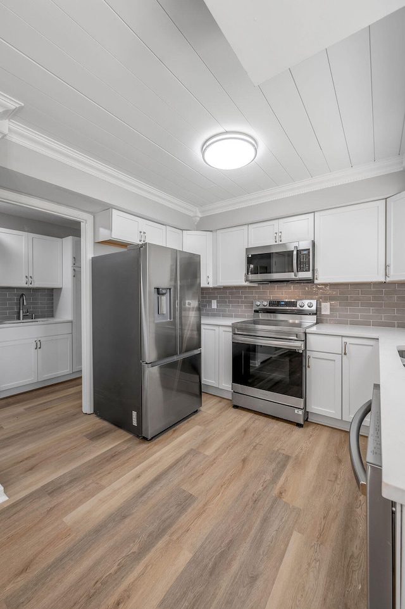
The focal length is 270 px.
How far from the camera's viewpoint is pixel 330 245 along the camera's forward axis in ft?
9.18

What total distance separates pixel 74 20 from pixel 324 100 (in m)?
1.38

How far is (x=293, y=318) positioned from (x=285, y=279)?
1.61ft

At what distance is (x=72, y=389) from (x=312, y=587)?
11.2 ft

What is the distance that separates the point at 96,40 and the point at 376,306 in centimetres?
302

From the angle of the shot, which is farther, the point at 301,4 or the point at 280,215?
the point at 280,215

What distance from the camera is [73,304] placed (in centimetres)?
406

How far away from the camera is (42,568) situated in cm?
128

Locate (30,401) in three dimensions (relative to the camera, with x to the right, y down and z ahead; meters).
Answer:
(-2.10, 1.18, 3.30)

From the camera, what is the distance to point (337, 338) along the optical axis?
8.14 ft

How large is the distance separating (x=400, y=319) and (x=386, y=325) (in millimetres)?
131

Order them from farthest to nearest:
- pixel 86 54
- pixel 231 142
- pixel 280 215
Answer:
pixel 280 215
pixel 231 142
pixel 86 54

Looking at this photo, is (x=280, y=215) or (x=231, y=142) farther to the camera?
(x=280, y=215)

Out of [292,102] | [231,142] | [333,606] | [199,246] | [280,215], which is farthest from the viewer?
[199,246]

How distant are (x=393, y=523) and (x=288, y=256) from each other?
2.69 metres

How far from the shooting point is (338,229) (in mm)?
2742

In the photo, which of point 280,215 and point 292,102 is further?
point 280,215

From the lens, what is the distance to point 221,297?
400 centimetres

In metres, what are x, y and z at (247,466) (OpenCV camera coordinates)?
(0.34, 1.22, 2.03)

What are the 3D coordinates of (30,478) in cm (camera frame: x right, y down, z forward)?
(-120, 122, 189)

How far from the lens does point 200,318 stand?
299 cm

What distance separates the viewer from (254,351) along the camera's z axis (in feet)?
9.52

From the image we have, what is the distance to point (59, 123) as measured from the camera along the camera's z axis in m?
1.86
